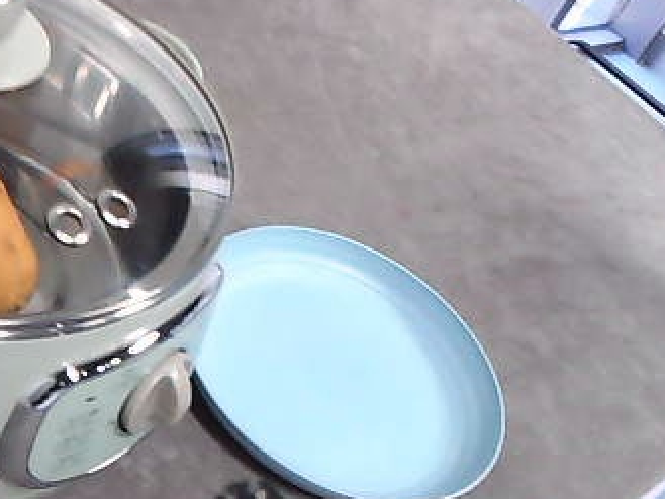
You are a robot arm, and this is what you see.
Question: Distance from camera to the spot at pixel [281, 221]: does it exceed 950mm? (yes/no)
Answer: no

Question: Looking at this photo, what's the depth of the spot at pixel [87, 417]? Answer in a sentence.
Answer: The spot at pixel [87, 417] sits about 329mm away.

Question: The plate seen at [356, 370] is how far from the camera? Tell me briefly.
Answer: 544mm, roughly.

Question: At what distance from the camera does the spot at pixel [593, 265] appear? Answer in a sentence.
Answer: The spot at pixel [593, 265] sits about 764mm away.

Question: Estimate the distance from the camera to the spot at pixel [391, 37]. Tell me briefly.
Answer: Depth: 924mm.

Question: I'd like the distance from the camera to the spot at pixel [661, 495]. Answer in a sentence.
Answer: I'd say 598mm.

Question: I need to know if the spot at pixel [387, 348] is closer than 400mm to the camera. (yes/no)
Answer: no

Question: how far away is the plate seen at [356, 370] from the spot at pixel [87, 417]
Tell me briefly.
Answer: 239mm

